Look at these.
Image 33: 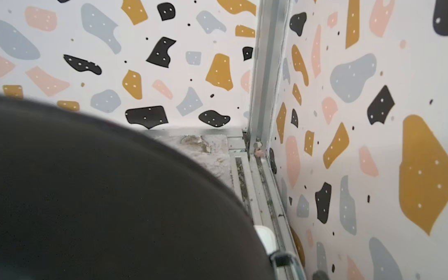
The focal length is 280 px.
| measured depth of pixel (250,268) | 7.0cm. |
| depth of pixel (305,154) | 31.1cm. |
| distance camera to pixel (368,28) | 19.5cm. |
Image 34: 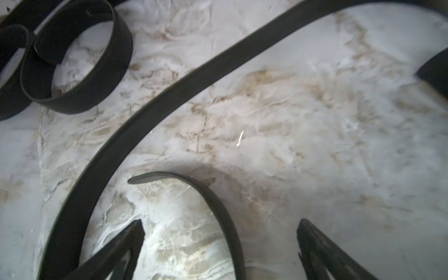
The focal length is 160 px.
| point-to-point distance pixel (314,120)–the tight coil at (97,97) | 27.7cm. |
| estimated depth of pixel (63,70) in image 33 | 40.6cm. |
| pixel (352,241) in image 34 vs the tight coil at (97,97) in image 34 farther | The tight coil at (97,97) in image 34. |
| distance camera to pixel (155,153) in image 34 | 18.6cm. |
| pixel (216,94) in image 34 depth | 19.3cm. |
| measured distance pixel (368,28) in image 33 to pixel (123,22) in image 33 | 30.4cm. |
